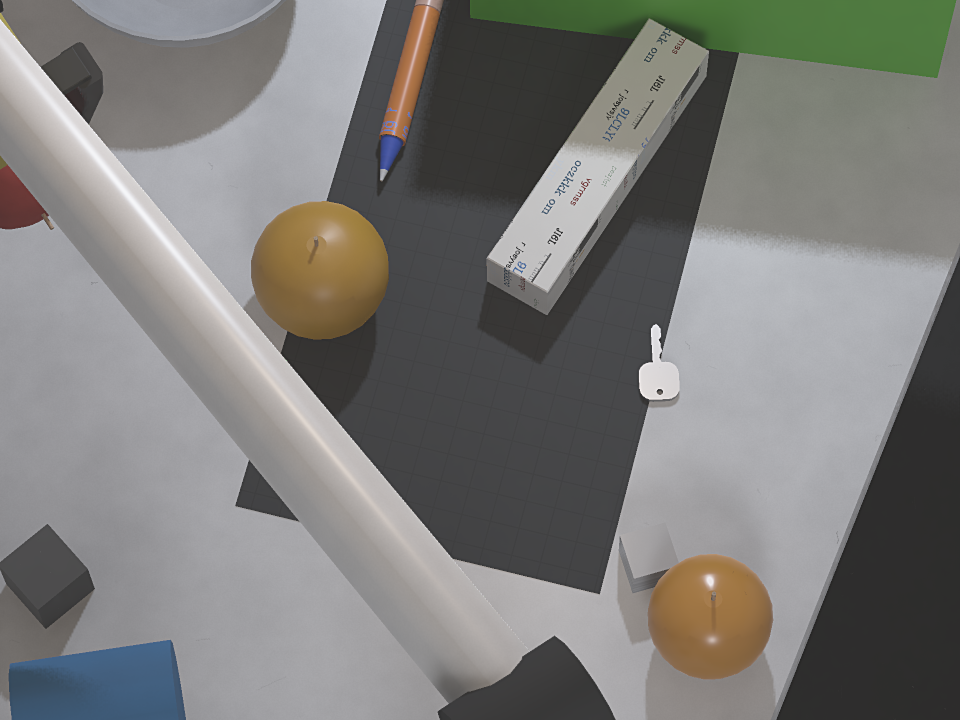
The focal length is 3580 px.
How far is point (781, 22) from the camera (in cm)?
223.7
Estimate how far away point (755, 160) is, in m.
2.256
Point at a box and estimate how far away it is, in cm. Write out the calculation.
Position in the image: (597, 166)
Edges: (511, 294), (683, 37)
Size in pixels = √((683 - 511)² + (294 - 37)²) = 309 px
Real size ≈ 19.7 cm
Distance = focal length × real size / size in pixels = 3580 × 19.7 / 309 = 228.2 cm
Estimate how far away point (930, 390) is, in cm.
297.1
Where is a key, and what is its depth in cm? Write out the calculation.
Position in the image: (658, 374)
Edges: (659, 328), (659, 401)
Size in pixels = 401 - 328 = 73 px
Real size ≈ 4.7 cm
Distance = focal length × real size / size in pixels = 3580 × 4.7 / 73 = 230.5 cm
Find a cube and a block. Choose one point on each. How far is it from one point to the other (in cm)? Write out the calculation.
Cube: at (46, 576), depth ≈ 211.9 cm
Block: at (647, 556), depth ≈ 213.0 cm
Gap across the image ≈ 35.6 cm
Depth gap = 213.0 - 211.9 = 1.1 cm
Total distance = √(gap across the image² + depth gap²) = √(35.6² + 1.1²) = 35.6 cm
